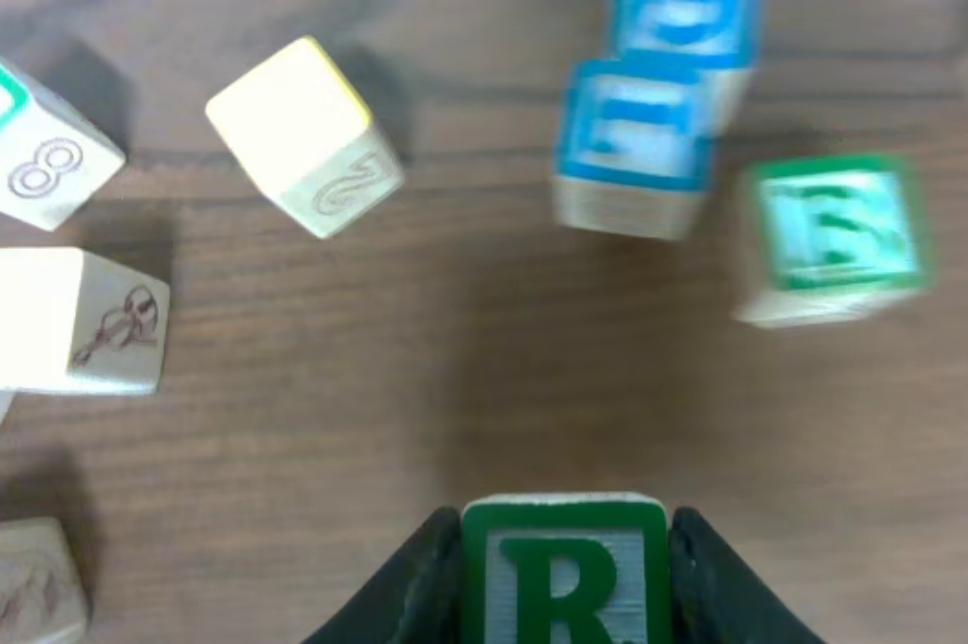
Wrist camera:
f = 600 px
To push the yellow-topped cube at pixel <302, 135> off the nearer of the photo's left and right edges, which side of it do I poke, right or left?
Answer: right
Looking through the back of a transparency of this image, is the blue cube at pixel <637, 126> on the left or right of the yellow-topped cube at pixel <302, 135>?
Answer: left
